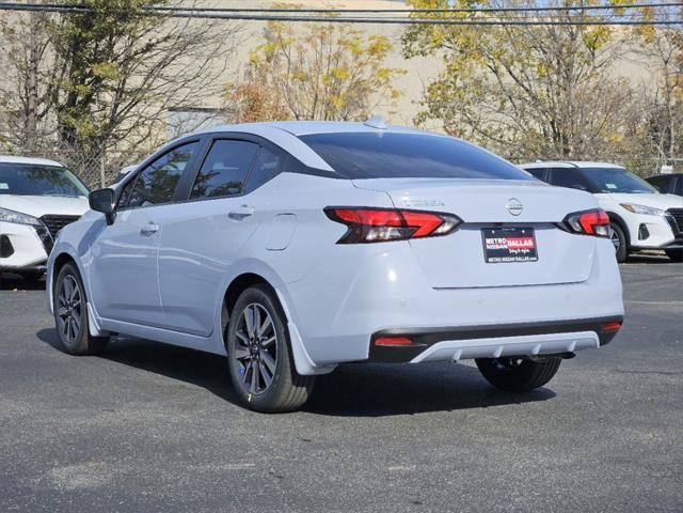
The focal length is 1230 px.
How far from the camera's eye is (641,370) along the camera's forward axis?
8.78 m

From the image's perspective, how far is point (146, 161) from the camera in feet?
28.8

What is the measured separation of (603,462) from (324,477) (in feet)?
4.50

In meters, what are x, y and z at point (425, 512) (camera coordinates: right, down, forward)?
(0.34, 1.04, 5.00)

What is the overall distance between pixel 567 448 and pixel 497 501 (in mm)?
1151

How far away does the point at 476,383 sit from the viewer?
27.2 feet

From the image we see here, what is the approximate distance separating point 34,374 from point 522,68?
26.6 metres

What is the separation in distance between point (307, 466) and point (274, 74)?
2920 centimetres

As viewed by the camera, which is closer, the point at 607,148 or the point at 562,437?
the point at 562,437

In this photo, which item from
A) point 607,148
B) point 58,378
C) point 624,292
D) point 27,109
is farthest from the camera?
point 607,148

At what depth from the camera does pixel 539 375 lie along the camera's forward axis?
7746mm

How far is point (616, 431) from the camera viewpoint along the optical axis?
21.7ft

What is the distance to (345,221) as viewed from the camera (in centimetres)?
645

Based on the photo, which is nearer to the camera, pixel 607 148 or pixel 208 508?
pixel 208 508

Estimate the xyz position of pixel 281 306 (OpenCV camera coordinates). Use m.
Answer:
(-0.34, 0.28, 6.83)

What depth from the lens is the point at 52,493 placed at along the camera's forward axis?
17.4 feet

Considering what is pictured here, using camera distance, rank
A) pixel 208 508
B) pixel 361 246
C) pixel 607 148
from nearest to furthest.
pixel 208 508 < pixel 361 246 < pixel 607 148

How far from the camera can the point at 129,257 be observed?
8508 mm

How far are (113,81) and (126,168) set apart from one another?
5916mm

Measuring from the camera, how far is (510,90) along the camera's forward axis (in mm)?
34062

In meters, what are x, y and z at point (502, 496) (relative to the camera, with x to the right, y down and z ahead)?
(0.69, 1.03, 5.25)

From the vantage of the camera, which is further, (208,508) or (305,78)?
(305,78)

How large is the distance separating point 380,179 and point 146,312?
2.34m
